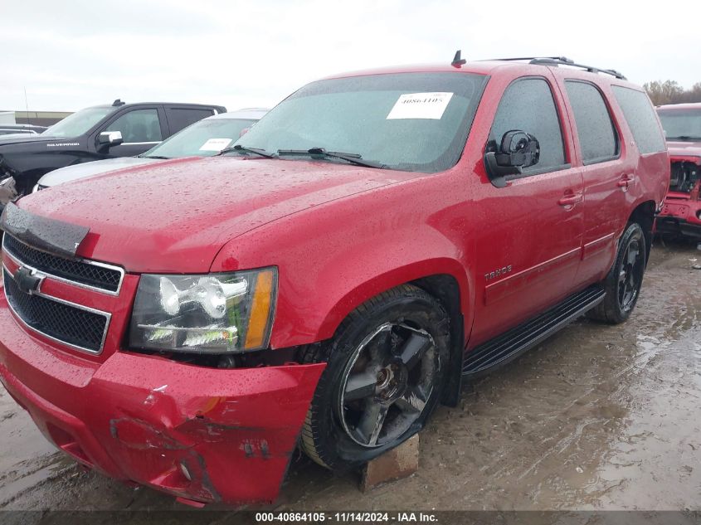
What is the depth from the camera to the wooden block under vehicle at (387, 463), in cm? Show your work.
Edge pixels: (361, 485), (419, 451)
True size parallel to the image plane ≈ 28.9 cm
Apparent size = sqrt((419 - 361)^2 + (485 - 451)^2) = 67 px
Focal length ≈ 560 px
Depth = focal length * true size / apparent size = 560 * 28.9 / 67 = 241.6 cm
